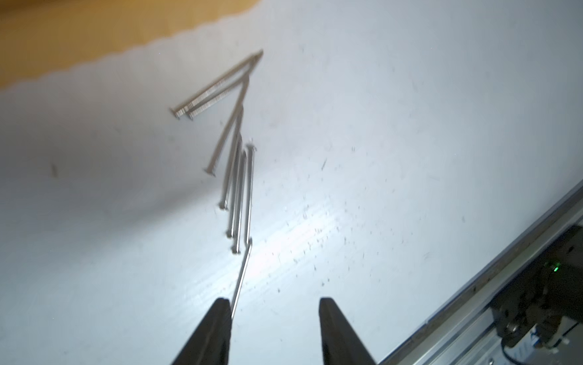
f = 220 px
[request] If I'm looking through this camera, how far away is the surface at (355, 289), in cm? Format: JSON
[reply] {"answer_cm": 22.4}
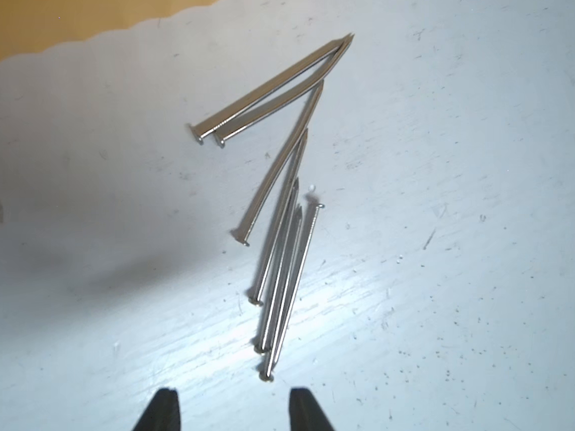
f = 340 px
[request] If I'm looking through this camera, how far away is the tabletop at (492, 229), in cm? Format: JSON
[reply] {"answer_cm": 19.3}
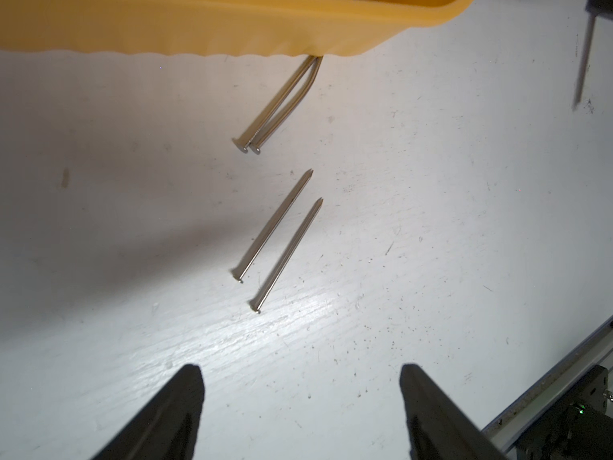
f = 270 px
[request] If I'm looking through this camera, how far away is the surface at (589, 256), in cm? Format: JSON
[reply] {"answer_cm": 34.8}
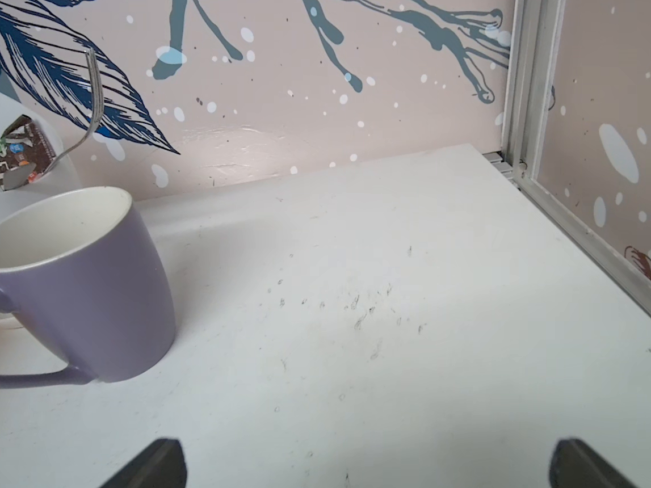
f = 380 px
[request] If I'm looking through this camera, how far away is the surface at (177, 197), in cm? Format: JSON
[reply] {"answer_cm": 49.6}
